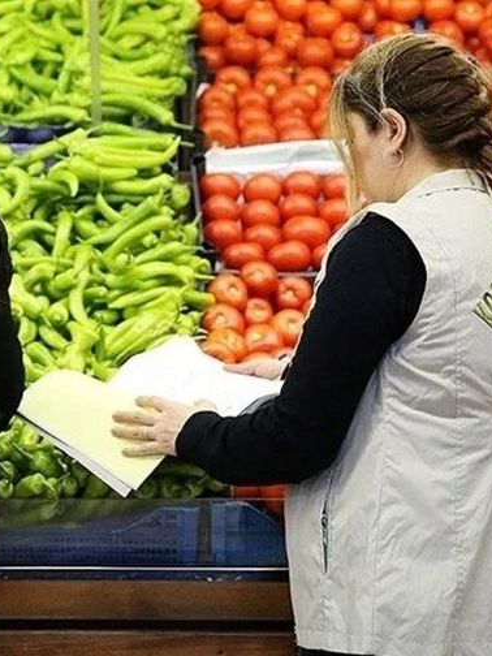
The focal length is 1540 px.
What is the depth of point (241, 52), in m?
5.28
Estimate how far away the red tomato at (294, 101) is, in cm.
498.8
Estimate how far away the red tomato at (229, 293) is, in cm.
411.3
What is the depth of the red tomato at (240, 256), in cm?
431.2
